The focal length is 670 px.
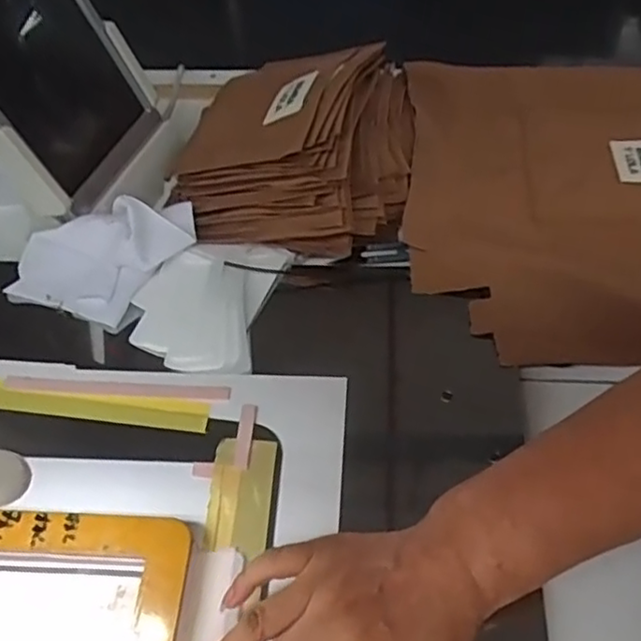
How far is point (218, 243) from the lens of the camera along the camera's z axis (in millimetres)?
541

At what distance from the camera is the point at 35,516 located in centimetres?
40.6

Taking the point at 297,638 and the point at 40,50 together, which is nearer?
the point at 297,638

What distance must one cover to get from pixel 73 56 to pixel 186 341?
0.273m

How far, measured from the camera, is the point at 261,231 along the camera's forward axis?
54.0 cm

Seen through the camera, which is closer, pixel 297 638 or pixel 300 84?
pixel 297 638

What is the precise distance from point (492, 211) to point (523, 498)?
11.61 inches

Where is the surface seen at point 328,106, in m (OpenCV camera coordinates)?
(0.007, -0.173, 0.545)

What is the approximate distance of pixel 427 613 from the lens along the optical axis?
13.49 inches

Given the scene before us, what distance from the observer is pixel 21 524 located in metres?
0.405

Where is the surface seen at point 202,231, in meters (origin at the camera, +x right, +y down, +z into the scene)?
(-0.095, -0.072, 0.545)

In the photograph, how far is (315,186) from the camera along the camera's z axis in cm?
52.2

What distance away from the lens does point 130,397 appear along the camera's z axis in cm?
48.3

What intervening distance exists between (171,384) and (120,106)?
0.911 feet

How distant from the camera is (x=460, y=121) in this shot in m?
0.671

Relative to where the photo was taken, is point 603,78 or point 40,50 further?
point 603,78

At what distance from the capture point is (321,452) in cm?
44.9

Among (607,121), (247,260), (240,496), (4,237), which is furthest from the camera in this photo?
(607,121)

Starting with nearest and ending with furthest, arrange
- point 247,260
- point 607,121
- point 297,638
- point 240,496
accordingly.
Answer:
point 297,638, point 240,496, point 247,260, point 607,121

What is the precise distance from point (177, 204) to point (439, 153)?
0.248m

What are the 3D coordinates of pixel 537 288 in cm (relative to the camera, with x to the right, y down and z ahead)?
(17.3, -2.5, 52.8)

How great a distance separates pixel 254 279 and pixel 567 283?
250mm

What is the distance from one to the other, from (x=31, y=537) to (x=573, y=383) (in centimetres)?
38.3
